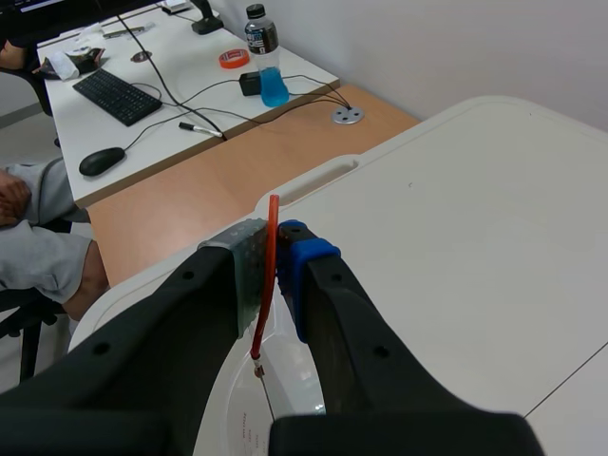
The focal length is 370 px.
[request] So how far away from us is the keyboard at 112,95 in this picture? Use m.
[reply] It's about 1.067 meters away.
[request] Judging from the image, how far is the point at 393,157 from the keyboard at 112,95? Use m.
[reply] About 0.983 meters.
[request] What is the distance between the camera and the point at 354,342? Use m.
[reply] Its depth is about 0.067 meters.
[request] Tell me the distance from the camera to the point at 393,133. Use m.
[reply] I'd estimate 0.806 meters.
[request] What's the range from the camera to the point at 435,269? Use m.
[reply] It's about 0.311 meters away.
